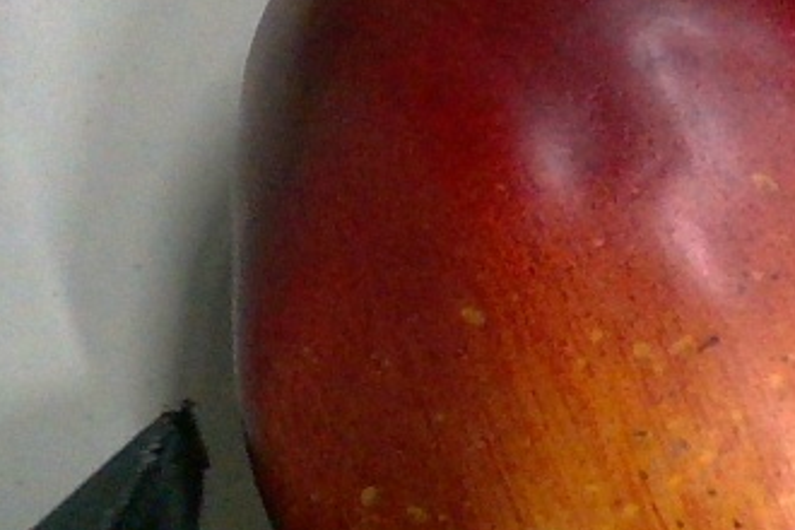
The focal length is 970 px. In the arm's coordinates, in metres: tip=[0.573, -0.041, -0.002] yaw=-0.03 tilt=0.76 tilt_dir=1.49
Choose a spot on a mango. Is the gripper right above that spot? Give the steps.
Mango: at (651, 324)
Going straight down, the gripper lands at: (566, 420)
Error right in the picture ≈ 0.002 m
Error up in the picture ≈ 0.006 m
Picture right, in the arm's axes = (cos(yaw), sin(yaw)) = (cos(-0.03), sin(-0.03)) = (1.000, -0.030)
Picture up, in the arm's axes = (-sin(yaw), cos(yaw)) = (0.030, 1.000)
Move = error right × picture right + error up × picture up = 0.002 × (1.000, -0.030) + 0.006 × (0.030, 1.000) = (0.002, 0.006) m
Target = tip + move = (0.573, -0.041) + (0.002, 0.006) = (0.575, -0.035) m
Length of the move = √(0.002² + 0.006²) = 0.006 m
Lined up (within 0.02 m)? 0.006 < 0.02, so yes
